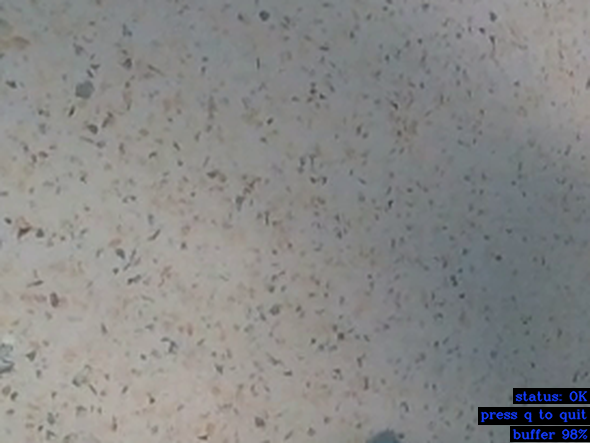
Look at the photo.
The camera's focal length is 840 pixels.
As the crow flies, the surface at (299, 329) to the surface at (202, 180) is 0.058 metres.
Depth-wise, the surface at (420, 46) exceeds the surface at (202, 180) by 0.054 metres.
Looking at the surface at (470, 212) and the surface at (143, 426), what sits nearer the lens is the surface at (143, 426).
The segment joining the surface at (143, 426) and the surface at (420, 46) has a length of 0.162 metres.
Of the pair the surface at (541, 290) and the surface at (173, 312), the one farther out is the surface at (541, 290).
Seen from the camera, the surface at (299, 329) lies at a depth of 0.273 metres.
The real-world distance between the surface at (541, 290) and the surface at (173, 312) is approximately 0.176 metres.
